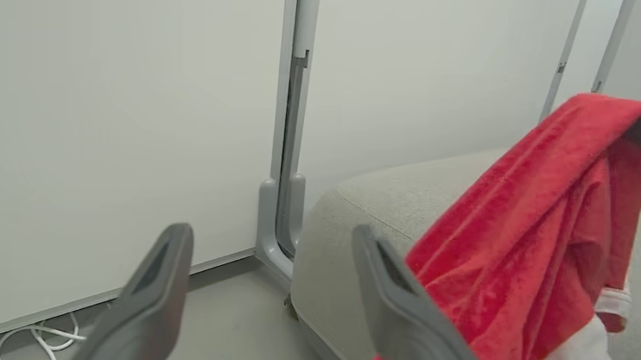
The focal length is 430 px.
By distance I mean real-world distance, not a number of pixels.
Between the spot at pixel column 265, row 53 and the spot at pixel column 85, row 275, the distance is 0.51 m.
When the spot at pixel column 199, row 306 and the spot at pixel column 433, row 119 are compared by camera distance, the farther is the spot at pixel column 433, row 119.
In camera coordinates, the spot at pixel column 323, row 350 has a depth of 0.67 m.
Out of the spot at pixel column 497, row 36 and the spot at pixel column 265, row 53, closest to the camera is the spot at pixel column 265, row 53.
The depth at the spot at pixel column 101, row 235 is 0.68 m.
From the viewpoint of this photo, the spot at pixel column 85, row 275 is 0.69 m away.
